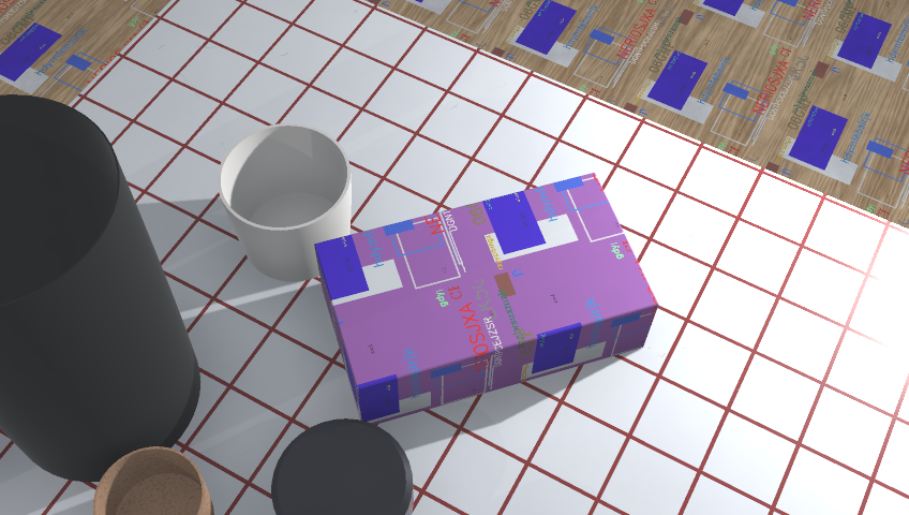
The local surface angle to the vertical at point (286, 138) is 3 deg.
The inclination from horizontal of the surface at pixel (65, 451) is 89 deg.
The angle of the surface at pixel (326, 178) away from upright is 5 deg.
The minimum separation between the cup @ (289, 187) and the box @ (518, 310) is 6 mm.
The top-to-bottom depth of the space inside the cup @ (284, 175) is 71 mm.
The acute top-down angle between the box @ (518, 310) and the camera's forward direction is 71 deg.
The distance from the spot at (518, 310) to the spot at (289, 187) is 213 mm.
